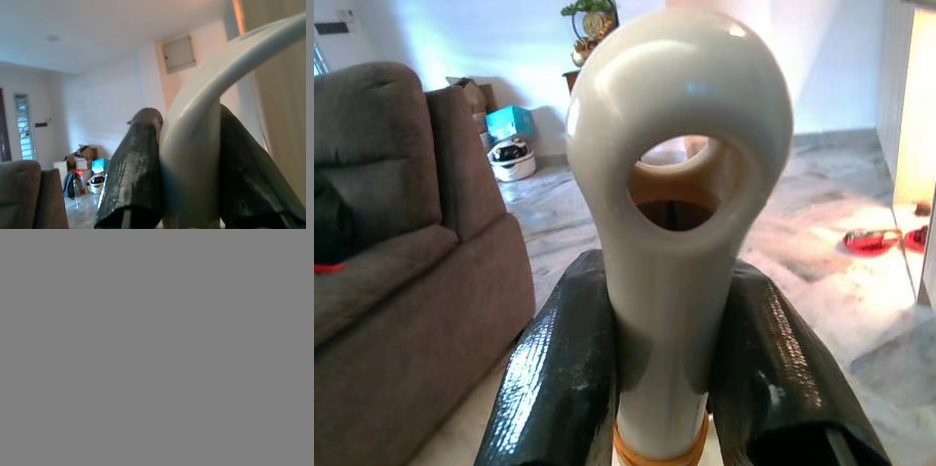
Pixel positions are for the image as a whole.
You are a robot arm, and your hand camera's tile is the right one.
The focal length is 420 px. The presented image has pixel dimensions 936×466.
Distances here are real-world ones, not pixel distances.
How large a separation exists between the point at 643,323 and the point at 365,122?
3.276 ft

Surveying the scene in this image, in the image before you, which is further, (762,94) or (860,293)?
(860,293)

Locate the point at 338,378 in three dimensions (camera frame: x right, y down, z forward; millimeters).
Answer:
(-548, 280, 799)

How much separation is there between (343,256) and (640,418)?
0.994 metres

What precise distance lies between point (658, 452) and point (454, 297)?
95.8 centimetres

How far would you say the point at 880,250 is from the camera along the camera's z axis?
1356mm

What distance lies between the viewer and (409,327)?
0.871 metres

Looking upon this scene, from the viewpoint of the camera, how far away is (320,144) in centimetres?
92.3

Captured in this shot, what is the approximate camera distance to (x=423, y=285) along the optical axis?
0.894 m

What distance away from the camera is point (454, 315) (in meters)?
0.962

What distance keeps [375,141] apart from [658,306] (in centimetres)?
99.2

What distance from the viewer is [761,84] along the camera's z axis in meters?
0.078

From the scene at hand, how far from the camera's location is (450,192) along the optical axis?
0.990 m

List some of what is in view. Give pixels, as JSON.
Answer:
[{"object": "cream dustpan handle", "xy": [676, 145]}]

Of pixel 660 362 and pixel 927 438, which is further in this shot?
pixel 927 438

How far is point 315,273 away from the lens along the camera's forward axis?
32.72 inches

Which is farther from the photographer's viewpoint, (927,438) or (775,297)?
(927,438)

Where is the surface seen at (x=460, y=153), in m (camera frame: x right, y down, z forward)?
(-0.394, -0.192, 0.996)
